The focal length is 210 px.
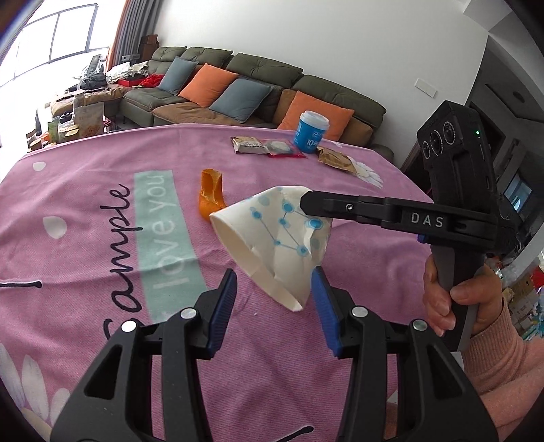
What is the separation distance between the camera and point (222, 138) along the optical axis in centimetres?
32.1

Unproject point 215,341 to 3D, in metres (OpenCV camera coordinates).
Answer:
(-0.022, 0.047, 0.070)

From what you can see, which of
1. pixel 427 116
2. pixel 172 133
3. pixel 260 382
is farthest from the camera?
pixel 427 116

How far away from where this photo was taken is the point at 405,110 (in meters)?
1.196

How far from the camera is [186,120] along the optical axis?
115.8cm

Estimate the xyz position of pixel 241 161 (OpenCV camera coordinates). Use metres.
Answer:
(-0.044, -0.085, 0.289)

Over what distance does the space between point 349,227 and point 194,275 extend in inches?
7.58

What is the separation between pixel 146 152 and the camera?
0.240m

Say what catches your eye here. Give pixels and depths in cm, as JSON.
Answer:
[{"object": "crushed paper cup", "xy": [276, 234], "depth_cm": 14.3}, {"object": "orange peel", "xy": [211, 197], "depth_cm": 19.1}, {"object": "pink tablecloth", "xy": [102, 265], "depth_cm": 12.1}]

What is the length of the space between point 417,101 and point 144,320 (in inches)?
72.46

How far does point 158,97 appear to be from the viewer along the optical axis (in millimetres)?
1393

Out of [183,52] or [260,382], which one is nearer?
[260,382]

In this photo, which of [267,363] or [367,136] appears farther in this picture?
[367,136]

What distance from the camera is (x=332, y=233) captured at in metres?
0.235

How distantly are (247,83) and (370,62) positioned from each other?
3.208 feet

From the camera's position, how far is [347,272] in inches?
7.75

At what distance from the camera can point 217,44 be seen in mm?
1596

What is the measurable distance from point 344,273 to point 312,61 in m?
1.779
